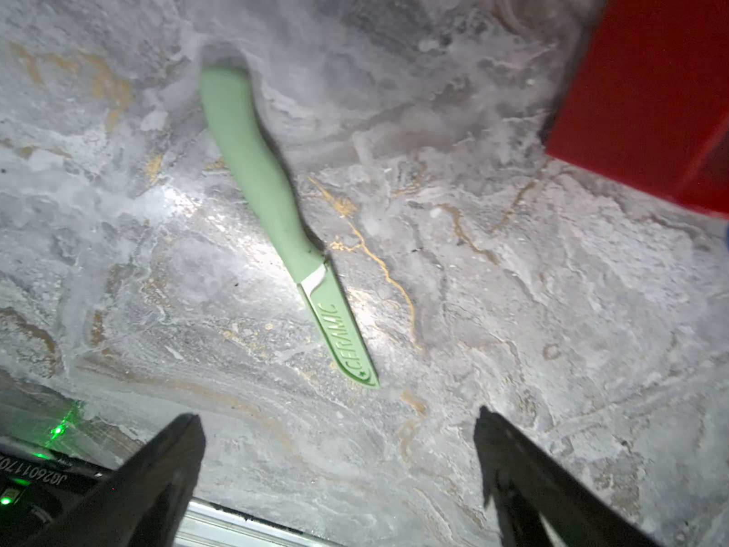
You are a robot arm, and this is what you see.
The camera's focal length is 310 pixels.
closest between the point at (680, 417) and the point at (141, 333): The point at (141, 333).
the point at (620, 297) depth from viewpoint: 7.4 inches.
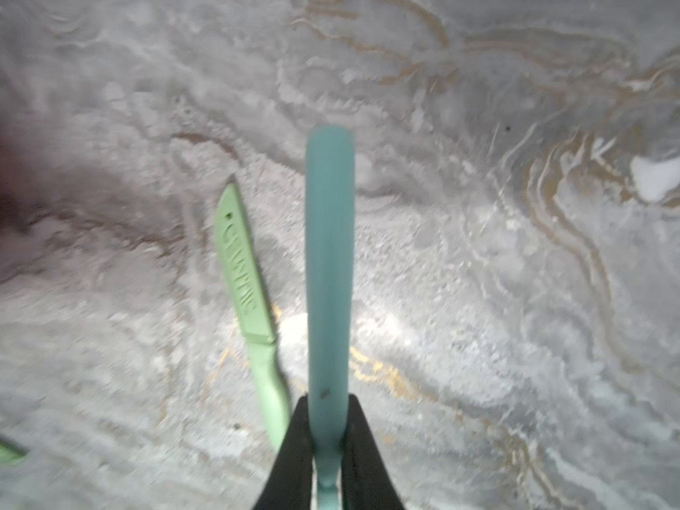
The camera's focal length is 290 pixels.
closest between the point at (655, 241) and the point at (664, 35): The point at (664, 35).
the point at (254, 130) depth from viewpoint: 5.4 inches.
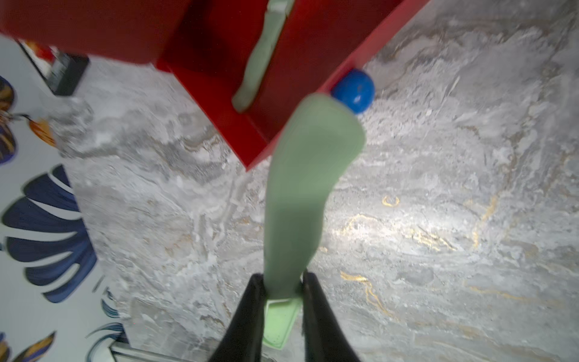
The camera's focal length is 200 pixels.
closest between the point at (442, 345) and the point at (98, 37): The point at (98, 37).
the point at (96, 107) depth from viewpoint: 10.6 inches.
